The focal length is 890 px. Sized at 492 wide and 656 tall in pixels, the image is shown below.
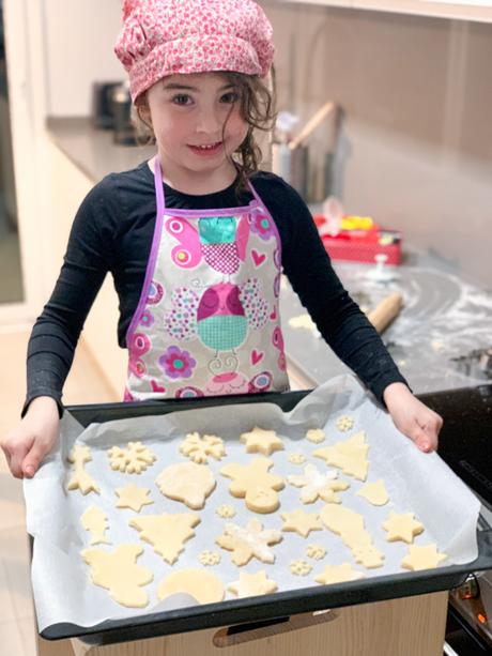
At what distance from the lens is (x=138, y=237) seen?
108cm

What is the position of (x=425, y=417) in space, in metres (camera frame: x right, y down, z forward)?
(0.20, 0.10, 1.01)

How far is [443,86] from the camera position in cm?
184

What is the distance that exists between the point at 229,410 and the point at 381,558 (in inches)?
11.1

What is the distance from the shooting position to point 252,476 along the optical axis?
1015 millimetres

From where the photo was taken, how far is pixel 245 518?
3.18 ft

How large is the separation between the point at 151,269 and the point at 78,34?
213 cm

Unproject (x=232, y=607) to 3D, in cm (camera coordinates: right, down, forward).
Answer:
(-1, 24, 78)

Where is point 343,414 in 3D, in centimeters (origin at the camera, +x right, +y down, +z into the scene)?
(12, 11, 112)

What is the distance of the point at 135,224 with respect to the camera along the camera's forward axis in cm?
108

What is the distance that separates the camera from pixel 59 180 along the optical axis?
2883 millimetres

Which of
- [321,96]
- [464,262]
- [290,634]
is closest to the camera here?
[290,634]

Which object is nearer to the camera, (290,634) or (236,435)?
(290,634)

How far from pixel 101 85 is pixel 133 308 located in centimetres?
208

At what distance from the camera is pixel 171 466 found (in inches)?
40.8

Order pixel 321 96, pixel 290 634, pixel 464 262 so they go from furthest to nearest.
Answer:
pixel 321 96
pixel 464 262
pixel 290 634

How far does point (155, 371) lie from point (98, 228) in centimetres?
19

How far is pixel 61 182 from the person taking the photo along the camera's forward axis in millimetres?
2850

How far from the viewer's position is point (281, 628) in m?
0.88

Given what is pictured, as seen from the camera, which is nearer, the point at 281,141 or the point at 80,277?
the point at 80,277

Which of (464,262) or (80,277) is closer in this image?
(80,277)

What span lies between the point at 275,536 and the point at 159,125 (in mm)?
477

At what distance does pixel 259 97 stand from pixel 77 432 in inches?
17.7
